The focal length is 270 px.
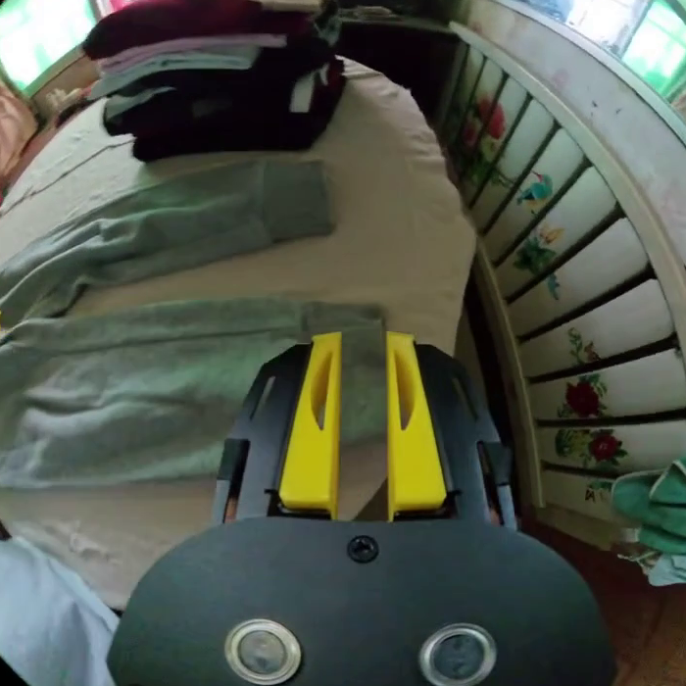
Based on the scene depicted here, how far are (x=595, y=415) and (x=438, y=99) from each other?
1359 millimetres

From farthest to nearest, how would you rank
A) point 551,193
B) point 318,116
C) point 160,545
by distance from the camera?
point 551,193
point 318,116
point 160,545

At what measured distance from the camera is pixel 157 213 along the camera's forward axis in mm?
292

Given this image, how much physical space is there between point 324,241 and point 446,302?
0.538 ft

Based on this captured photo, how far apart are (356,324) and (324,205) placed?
6.02 inches

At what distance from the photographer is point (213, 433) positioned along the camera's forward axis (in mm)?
265

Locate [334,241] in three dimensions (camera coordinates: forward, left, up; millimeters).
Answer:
(322, 11, 124)

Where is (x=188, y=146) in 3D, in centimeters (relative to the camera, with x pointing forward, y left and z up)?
(35.6, 27.0, 33.2)

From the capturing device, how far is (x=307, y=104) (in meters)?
0.308

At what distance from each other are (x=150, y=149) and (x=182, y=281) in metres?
0.307

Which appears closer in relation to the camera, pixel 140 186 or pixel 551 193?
pixel 140 186

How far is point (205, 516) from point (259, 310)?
23.5 centimetres

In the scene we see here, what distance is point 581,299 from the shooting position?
50.0cm

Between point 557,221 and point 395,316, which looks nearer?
point 395,316

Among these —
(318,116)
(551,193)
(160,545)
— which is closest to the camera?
(160,545)

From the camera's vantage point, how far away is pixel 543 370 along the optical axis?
2.218 ft

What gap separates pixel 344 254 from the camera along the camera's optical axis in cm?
31.8

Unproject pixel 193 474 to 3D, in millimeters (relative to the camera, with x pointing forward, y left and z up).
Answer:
(247, 159, -138)

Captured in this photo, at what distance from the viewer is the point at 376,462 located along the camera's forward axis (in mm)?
259

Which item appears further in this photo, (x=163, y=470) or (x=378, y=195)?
(x=378, y=195)

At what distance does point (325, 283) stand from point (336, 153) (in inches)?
9.11

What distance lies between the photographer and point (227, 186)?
348mm

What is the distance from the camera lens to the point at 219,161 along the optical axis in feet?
1.193
